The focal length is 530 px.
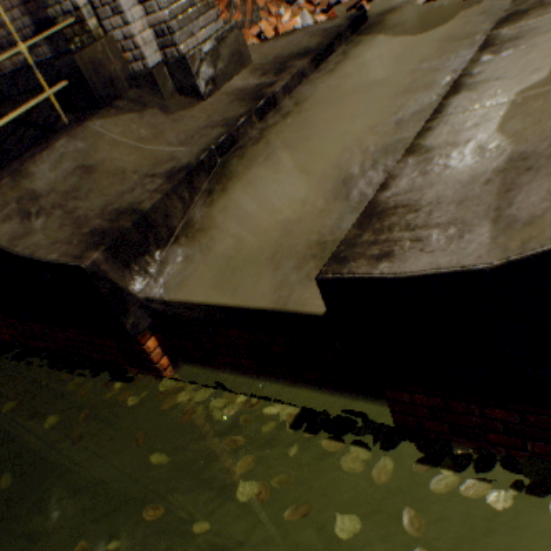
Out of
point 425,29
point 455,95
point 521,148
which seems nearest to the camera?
point 521,148

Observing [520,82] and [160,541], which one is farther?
[160,541]

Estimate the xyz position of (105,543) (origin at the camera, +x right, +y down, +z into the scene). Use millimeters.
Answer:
(-2421, 3821, 7071)

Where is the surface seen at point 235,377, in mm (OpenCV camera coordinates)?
(-296, 759, 3823)

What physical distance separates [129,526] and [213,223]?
527 cm

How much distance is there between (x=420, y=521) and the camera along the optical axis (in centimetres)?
239

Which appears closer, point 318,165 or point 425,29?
point 318,165

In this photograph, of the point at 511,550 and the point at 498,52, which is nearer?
the point at 511,550

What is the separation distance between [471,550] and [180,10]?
15.9ft

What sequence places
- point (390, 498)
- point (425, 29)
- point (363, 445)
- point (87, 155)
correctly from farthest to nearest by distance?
point (425, 29) → point (87, 155) → point (390, 498) → point (363, 445)

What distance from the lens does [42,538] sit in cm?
766

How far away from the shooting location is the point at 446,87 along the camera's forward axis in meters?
3.83

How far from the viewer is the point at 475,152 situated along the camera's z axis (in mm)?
2632

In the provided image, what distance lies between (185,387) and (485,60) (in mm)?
2913

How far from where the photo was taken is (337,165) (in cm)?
353

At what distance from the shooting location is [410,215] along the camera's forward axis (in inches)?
94.5

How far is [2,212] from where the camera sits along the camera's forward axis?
12.9 ft

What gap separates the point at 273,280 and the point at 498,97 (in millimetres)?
1555

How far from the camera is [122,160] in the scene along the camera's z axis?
4.42 metres

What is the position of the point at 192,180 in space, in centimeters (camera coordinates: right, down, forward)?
(-61, -66, 401)

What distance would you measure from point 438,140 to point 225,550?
5.15 metres

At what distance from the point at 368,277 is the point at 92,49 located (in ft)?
12.6

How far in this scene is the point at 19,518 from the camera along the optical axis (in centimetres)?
815
